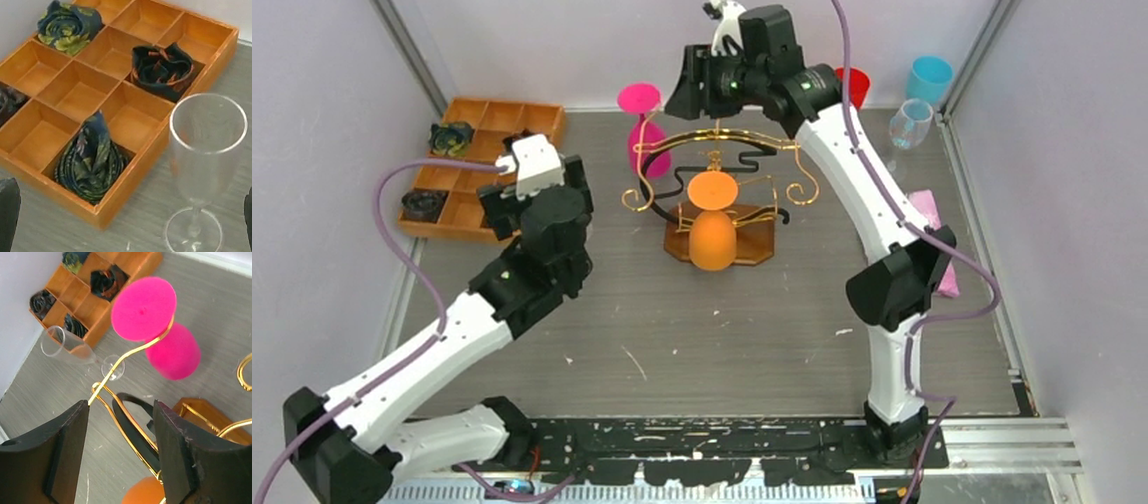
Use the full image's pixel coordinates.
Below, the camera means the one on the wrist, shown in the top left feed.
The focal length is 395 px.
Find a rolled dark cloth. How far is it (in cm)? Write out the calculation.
Location: (88, 161)
Edge pixels: (71, 191), (111, 135)
Span in the image = sqrt((111 - 71)^2 + (191 - 135)^2) = 69 px
Physical span: about 7.6 cm
Distance from the camera = focal length * physical span / span in the image = 395 * 7.6 / 69 = 43.5 cm
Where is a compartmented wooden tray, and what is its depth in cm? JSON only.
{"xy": [77, 90], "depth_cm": 57.8}
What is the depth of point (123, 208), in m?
0.471
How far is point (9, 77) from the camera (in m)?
0.578
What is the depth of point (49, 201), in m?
0.483
